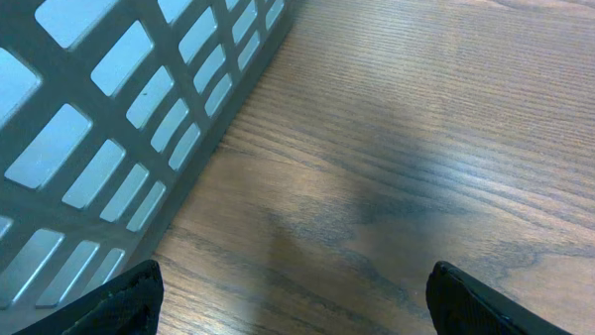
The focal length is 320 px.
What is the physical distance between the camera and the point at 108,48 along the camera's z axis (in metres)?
0.109

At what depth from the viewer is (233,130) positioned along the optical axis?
0.741 ft

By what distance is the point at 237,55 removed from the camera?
19.8 centimetres

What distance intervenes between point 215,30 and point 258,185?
9.5 centimetres

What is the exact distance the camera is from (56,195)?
0.112 m

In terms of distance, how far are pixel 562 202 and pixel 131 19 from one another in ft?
0.786

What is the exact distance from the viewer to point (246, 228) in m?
0.196

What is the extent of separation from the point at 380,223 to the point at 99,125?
0.152 metres

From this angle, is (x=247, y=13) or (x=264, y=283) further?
(x=247, y=13)

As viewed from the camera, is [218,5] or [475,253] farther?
[475,253]

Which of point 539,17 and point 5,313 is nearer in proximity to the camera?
point 5,313

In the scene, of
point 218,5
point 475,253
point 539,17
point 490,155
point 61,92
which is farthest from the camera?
point 539,17

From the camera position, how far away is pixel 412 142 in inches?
8.37

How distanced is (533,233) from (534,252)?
0.011m

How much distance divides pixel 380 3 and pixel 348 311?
23.8 cm

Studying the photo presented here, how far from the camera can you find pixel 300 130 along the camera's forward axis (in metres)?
0.222

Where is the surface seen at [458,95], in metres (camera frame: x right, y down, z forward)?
(0.112, -0.050, 0.224)

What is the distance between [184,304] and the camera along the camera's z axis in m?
0.180

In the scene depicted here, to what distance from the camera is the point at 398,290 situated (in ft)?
0.578

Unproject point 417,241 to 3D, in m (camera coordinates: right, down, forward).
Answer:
(0.069, 0.042, 0.186)

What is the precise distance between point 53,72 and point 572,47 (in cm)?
31.3

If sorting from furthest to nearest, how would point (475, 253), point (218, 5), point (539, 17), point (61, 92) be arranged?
1. point (539, 17)
2. point (475, 253)
3. point (218, 5)
4. point (61, 92)

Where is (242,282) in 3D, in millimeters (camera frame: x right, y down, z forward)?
(-32, 66, 183)
